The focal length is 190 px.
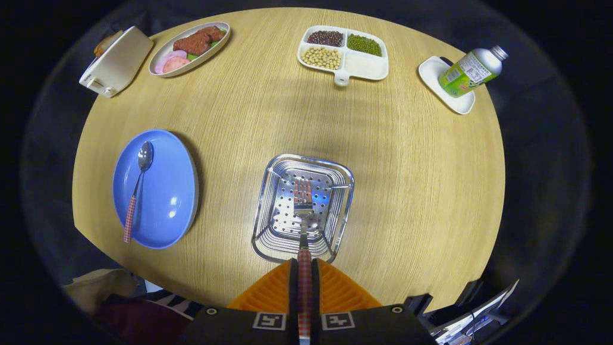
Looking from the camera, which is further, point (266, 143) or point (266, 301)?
point (266, 143)

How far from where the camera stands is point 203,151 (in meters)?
0.252

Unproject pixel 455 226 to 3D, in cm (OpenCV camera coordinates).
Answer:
(24.7, 9.8, 23.9)

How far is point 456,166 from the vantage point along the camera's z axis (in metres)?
0.253

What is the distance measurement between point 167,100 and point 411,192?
44.1 cm

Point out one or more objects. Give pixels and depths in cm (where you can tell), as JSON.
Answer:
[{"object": "small white dish", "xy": [459, 105], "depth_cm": 25.7}, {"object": "wire cutlery holder", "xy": [286, 213]}, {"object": "blue plate", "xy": [156, 188], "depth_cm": 23.8}, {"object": "bottle", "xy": [471, 70]}, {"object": "white container", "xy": [116, 61]}]

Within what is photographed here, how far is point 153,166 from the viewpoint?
241 mm

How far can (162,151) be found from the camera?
0.244 meters

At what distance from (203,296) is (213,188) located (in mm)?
210

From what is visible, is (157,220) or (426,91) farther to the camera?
(426,91)

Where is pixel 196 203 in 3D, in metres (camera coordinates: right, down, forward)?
(-0.143, 0.044, 0.221)

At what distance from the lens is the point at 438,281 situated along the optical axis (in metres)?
0.225

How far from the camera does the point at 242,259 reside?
231 millimetres

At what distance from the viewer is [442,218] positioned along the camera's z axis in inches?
9.51

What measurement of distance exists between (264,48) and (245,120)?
0.177 metres

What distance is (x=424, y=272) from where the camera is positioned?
228mm

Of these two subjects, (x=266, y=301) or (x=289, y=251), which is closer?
(x=266, y=301)

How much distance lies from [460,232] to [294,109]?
0.353 metres
